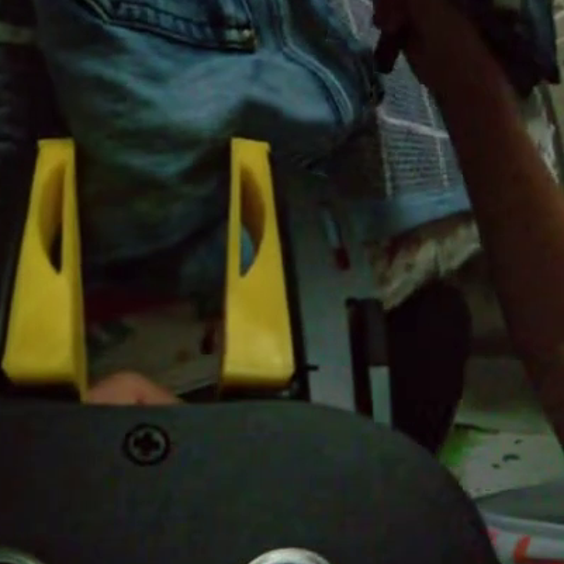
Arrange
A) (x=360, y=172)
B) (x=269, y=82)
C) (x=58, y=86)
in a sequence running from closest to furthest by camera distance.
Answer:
(x=58, y=86), (x=269, y=82), (x=360, y=172)

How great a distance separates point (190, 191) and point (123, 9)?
11.9cm

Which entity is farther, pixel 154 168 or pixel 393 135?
pixel 393 135

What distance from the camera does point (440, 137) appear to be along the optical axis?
0.719 metres

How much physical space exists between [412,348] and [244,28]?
0.530 metres

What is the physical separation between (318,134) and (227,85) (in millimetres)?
94

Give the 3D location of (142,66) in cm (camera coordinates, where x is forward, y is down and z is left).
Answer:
(19.3, -12.1, 7.6)

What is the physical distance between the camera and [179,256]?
0.257 metres

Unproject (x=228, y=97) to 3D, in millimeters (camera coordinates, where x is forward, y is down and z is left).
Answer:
(233, -115, 30)

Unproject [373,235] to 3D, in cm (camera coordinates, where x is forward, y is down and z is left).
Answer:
(48.1, -5.0, -10.9)

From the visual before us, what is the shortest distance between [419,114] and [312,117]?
0.449 metres

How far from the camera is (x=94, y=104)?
0.595 feet

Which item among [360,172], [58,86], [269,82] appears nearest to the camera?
[58,86]

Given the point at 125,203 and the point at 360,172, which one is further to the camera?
the point at 360,172

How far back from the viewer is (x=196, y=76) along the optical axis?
222 millimetres

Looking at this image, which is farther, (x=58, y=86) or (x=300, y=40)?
(x=300, y=40)

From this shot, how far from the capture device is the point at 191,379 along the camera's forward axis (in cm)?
31.6

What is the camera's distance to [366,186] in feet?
1.587

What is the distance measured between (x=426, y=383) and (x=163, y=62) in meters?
0.633

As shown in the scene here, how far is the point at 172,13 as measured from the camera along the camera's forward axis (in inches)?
8.17

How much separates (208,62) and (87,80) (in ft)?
0.300

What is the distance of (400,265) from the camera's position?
0.599 metres

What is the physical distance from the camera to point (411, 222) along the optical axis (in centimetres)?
57.4
